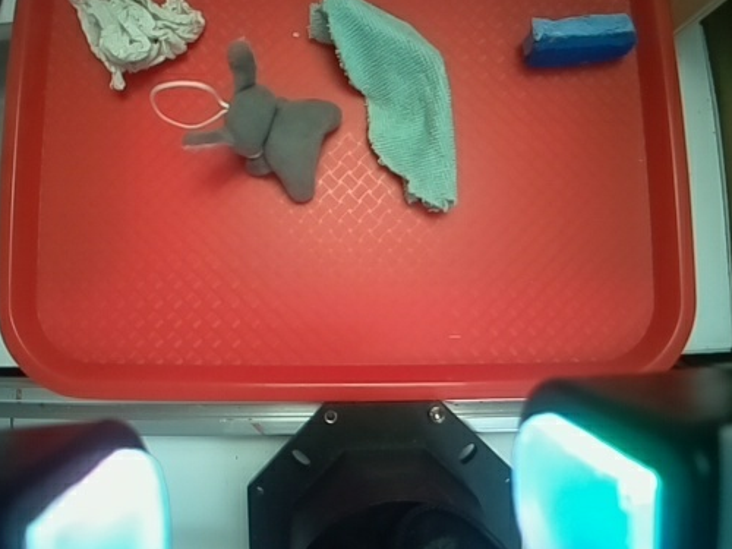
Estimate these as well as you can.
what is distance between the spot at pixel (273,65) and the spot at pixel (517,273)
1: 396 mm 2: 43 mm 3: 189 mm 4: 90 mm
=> 3
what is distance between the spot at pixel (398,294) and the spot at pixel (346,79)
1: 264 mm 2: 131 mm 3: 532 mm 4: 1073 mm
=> 2
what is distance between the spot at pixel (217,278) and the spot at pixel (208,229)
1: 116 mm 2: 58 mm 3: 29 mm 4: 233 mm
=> 3
